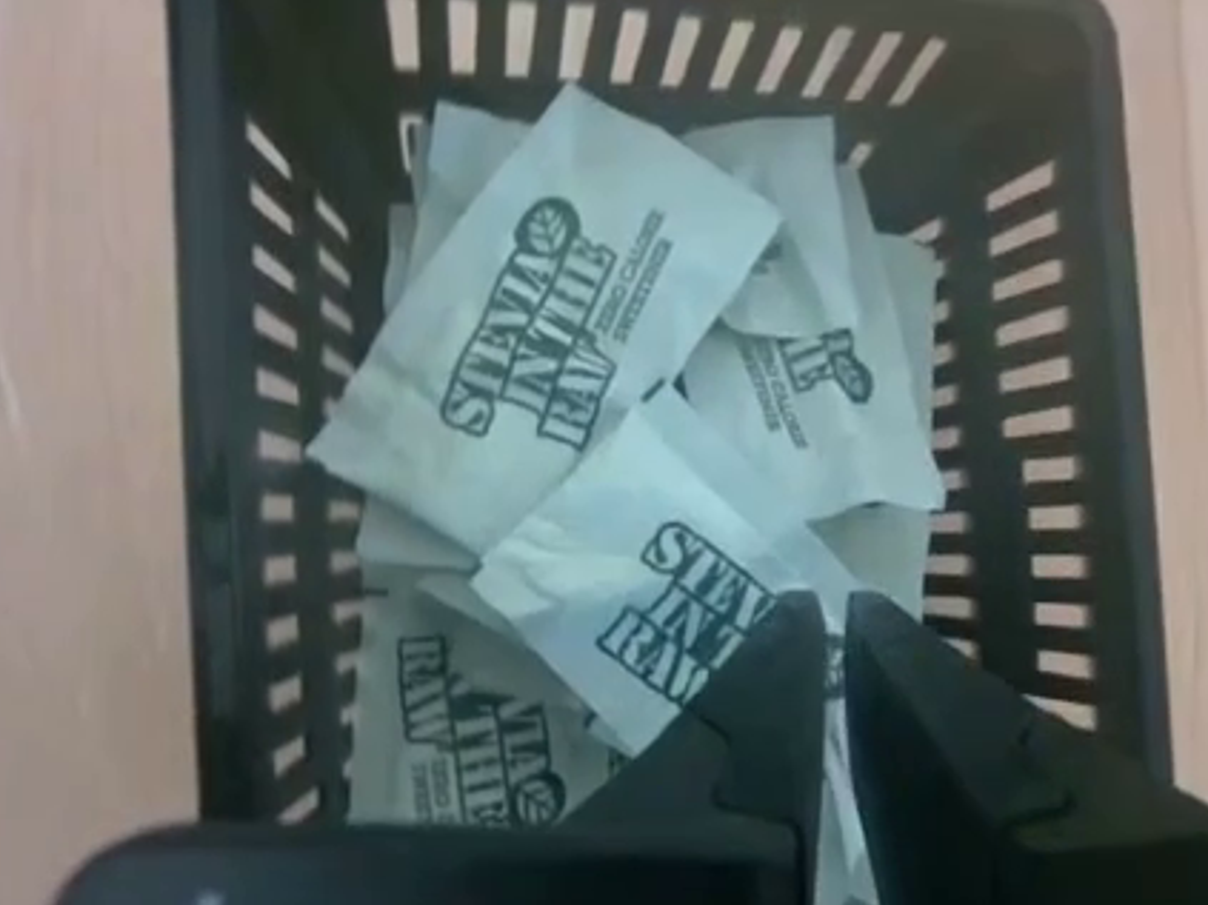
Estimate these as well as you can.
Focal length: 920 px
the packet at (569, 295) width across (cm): 3.1
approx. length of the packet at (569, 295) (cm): 5.9
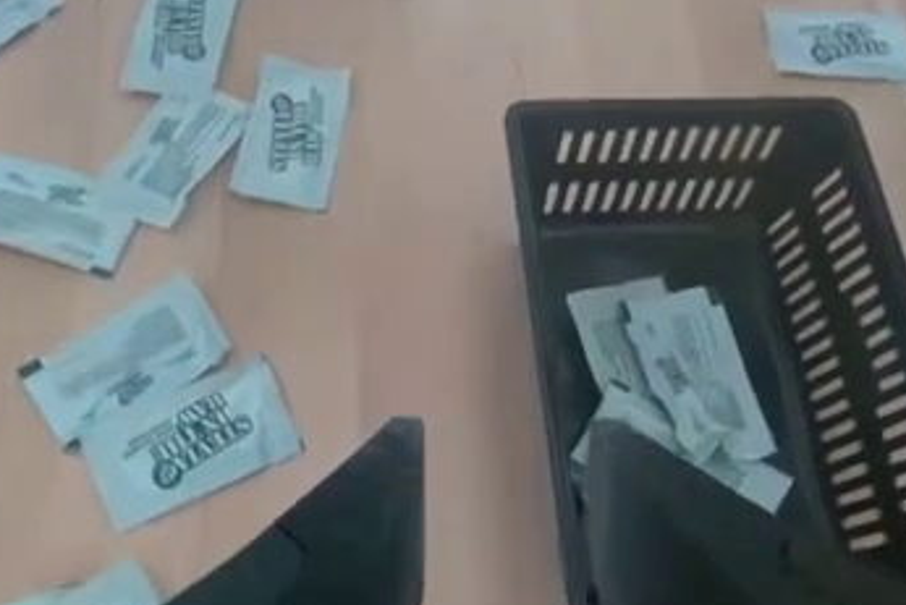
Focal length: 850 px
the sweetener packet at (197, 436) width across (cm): 3.5
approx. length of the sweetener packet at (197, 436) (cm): 6.2
